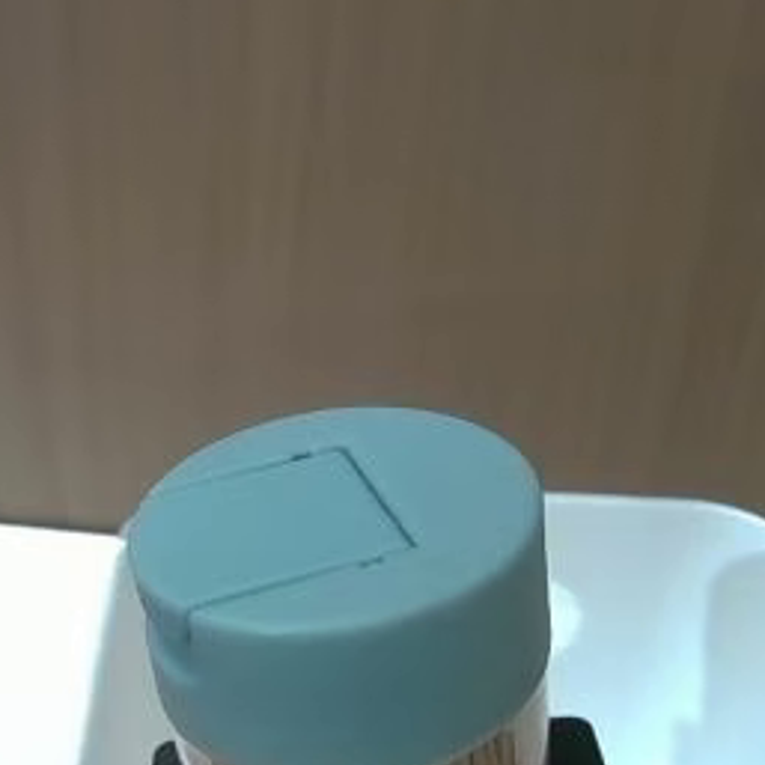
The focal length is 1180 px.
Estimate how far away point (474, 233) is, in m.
0.404
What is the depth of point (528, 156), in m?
0.387
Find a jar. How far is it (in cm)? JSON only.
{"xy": [337, 570], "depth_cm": 11.4}
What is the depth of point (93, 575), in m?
0.470
